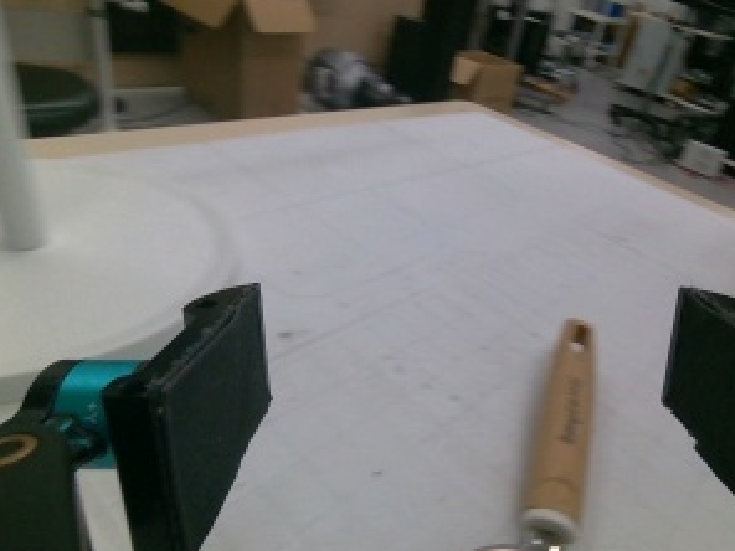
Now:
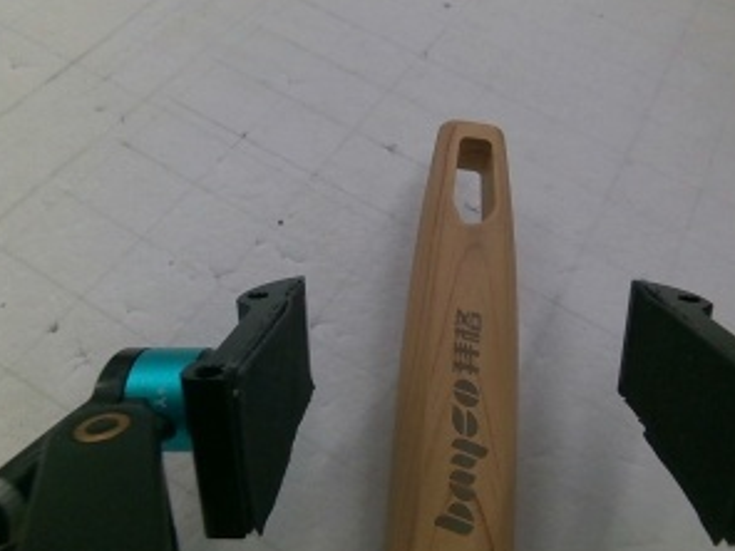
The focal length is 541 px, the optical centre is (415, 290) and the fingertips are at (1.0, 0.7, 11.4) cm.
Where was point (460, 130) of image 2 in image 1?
[575, 322]
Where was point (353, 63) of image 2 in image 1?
[518, 296]
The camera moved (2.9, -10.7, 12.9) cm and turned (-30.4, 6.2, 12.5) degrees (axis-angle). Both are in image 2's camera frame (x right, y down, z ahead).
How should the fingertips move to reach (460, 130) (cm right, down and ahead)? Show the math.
Same point in image 1: (575, 322)
Lens distortion: small
With the camera's turn undone = (575, 322) rotated by (30.4, -6.2, -12.5) degrees = (499, -15)
Parallax in y = -15 - 130 = -145 px
Pixels from centre = -15 - 290 = -305 px
Depth = (focal length * move down - pixels from centre * move ahead) / parallax = (541 * (-10.7) - (-305) * 12.9) / (-145) = (-5788.7 - (-3934.5)) / (-145) = -1854.2 / (-145) = 12.8 cm
Right of the camera = (x - centre x) * depth / focal length = (460 - 415) * 12.8 / 541 = 1.1 cm
Down from the camera = (y - centre y) * depth / focal length = (130 - 290) * 12.8 / 541 = -3.8 cm
From the fingertips = (right, down, depth) - fingertips = (1.1, -3.8, 12.8) - (1.0, 0.7, 11.4) = (0.1, -4.5, 1.4) cm
Between the fingers? no
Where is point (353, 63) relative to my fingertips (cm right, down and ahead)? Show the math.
Same point in image 1: (518, 296)
Lens distortion: small
With the camera's turn undone = (518, 296) rotated by (30.4, -6.2, -12.5) degrees = (433, -36)
Parallax in y = -36 - 63 = -99 px
Pixels from centre = -36 - 290 = -326 px
Depth = (focal length * move down - pixels from centre * move ahead) / parallax = (541 * (-10.7) - (-326) * 12.9) / (-99) = (-5788.7 - (-4205.4)) / (-99) = -1583.3 / (-99) = 16.0 cm
Right of the camera = (x - centre x) * depth / focal length = (353 - 415) * 16.0 / 541 = -1.8 cm
Down from the camera = (y - centre y) * depth / focal length = (63 - 290) * 16.0 / 541 = -6.7 cm
From the fingertips = (right, down, depth) - fingertips = (-1.8, -6.7, 16.0) - (1.0, 0.7, 11.4) = (-2.8, -7.4, 4.6) cm
Between the fingers? no
